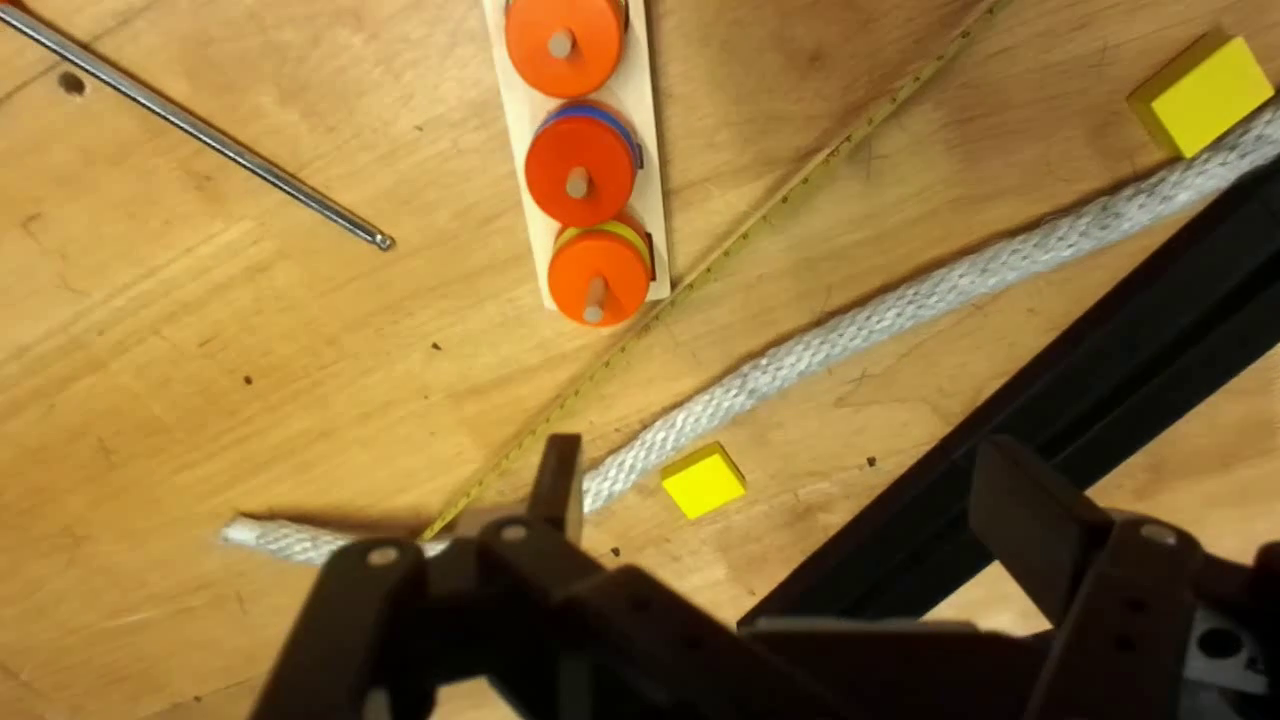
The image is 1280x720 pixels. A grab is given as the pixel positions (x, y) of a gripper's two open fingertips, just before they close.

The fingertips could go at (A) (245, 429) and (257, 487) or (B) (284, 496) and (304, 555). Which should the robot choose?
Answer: B

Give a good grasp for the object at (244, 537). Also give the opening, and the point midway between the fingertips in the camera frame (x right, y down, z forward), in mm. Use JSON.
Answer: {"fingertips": [[267, 483], [296, 566]], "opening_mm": 55, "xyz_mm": [-184, 83, 375]}

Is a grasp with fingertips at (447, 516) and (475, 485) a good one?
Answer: No

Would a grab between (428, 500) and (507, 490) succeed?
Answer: No

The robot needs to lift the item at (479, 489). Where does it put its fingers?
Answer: [[436, 470], [497, 520]]

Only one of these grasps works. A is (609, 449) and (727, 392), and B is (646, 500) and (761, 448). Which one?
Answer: B

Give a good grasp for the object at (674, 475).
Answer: [[655, 500], [753, 452]]

